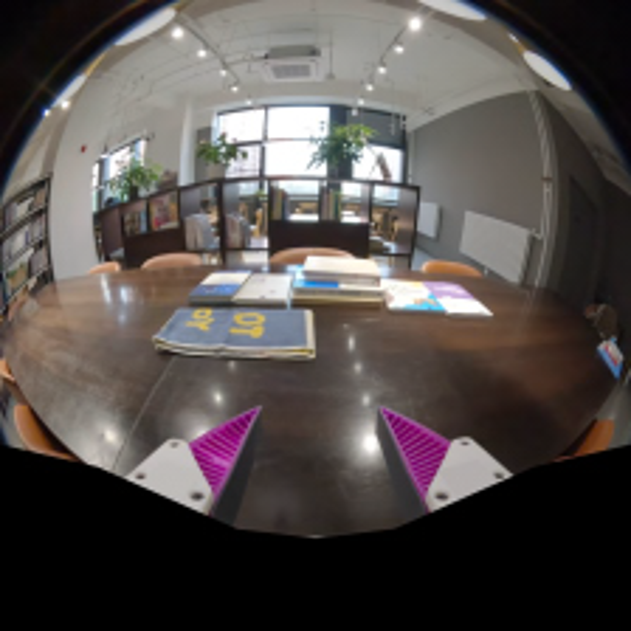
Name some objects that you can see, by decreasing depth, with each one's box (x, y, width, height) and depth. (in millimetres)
white radiator: [417, 203, 22, 36]; 4359 mm
white radiator: [459, 211, 73, 74]; 2296 mm
green potted plant: [197, 132, 51, 48]; 1611 mm
green potted plant: [110, 158, 53, 42]; 1468 mm
green potted plant: [307, 124, 68, 51]; 1458 mm
brown chair: [420, 259, 62, 17]; 1103 mm
brown chair: [270, 248, 85, 17]; 1092 mm
brown chair: [141, 254, 62, 16]; 1072 mm
book: [380, 279, 65, 37]; 738 mm
book: [425, 282, 68, 36]; 737 mm
book: [234, 273, 59, 34]; 737 mm
book: [301, 256, 79, 31]; 710 mm
book: [189, 270, 62, 37]; 702 mm
book: [152, 307, 164, 54]; 531 mm

